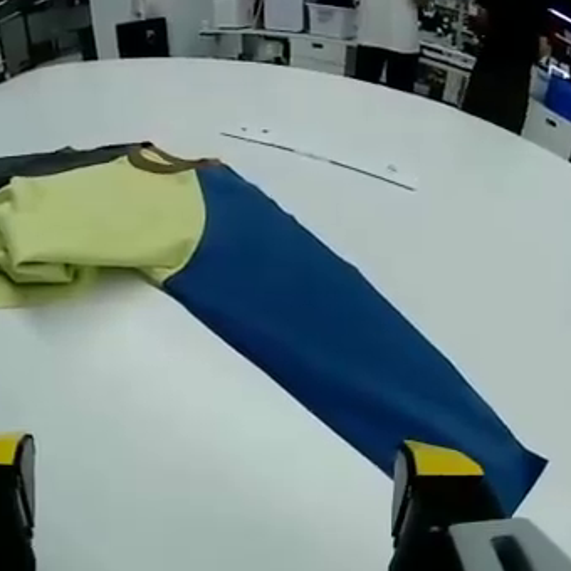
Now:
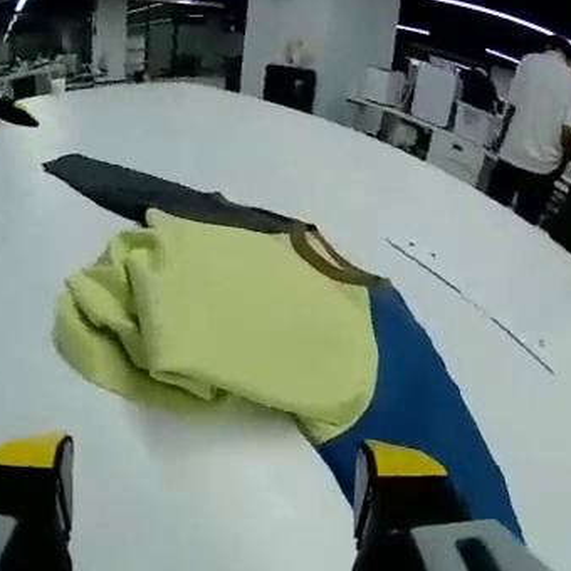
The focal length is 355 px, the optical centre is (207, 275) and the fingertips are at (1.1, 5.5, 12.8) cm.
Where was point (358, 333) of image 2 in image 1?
[188, 202]
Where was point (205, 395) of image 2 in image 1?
[65, 278]
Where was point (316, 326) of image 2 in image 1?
[150, 208]
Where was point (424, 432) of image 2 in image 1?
[258, 253]
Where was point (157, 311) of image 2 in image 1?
[18, 237]
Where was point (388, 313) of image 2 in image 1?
[216, 181]
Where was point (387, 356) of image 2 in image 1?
[214, 210]
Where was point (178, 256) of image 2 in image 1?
[36, 199]
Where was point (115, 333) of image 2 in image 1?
out of view
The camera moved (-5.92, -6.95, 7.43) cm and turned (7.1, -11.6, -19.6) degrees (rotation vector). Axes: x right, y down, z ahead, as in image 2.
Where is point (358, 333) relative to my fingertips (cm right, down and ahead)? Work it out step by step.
In image 1: (188, 202)
Lens distortion: too large to triangulate
Depth by eye ≈ 27.8 cm
Right of the camera ≈ 12.8 cm
Down from the camera ≈ 4.9 cm
Offset = (right, down, depth) - fingertips = (12.8, 4.9, 27.8) - (1.1, 5.5, 12.8) = (11.7, -0.6, 15.0) cm
Is that point where the fingertips would close? no
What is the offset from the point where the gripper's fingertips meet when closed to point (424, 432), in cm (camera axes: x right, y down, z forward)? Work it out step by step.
In image 1: (258, 253)
Lens distortion: too large to triangulate
Depth by eye ≈ 20.3 cm
Right of the camera ≈ 15.6 cm
Down from the camera ≈ 11.3 cm
Offset = (right, down, depth) - fingertips = (15.6, 11.3, 20.3) - (1.1, 5.5, 12.8) = (14.5, 5.8, 7.5) cm
Is that point where the fingertips would close? no
